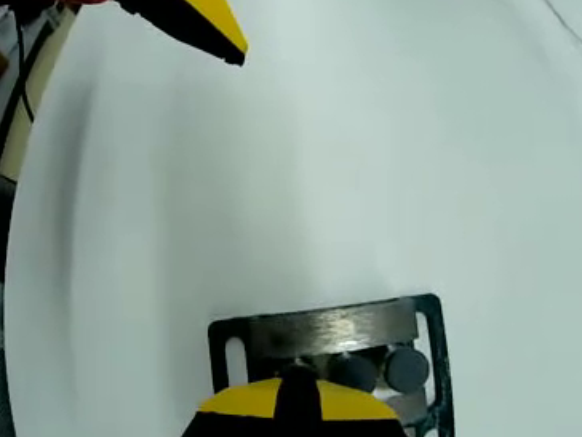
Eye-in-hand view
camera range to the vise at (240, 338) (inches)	7.2
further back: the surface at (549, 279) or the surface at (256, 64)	surface at (256, 64)
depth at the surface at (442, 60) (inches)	10.1
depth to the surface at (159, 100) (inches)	9.7
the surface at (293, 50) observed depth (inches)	10.2
